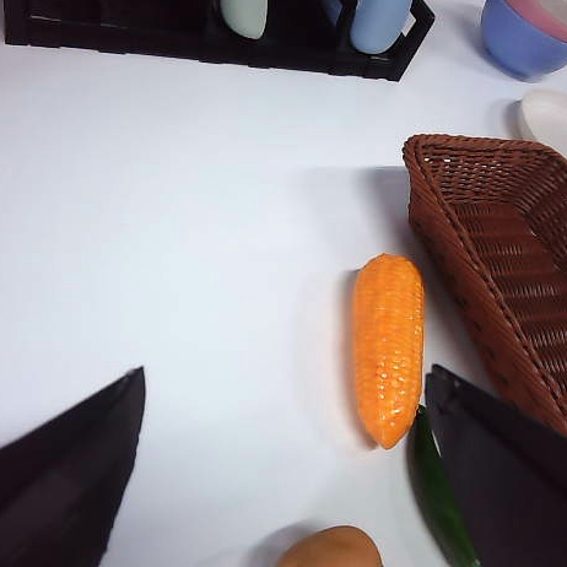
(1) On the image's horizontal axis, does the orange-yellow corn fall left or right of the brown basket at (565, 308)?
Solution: left
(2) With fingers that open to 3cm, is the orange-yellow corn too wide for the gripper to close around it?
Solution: yes
